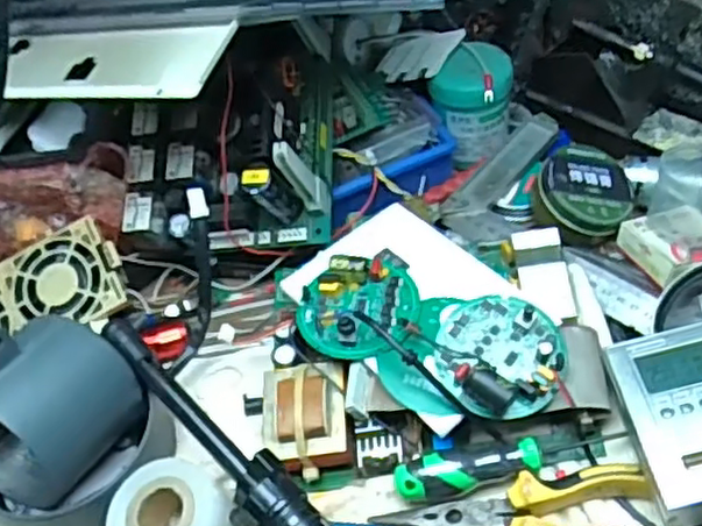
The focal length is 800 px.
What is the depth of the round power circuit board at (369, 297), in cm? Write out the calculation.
Edges: (296, 307), (419, 307)
True size: about 7.3 cm
Size in the image = 419 - 296 = 123 px
Depth = focal length * true size / size in the image = 800 * 7.3 / 123 = 47.5 cm
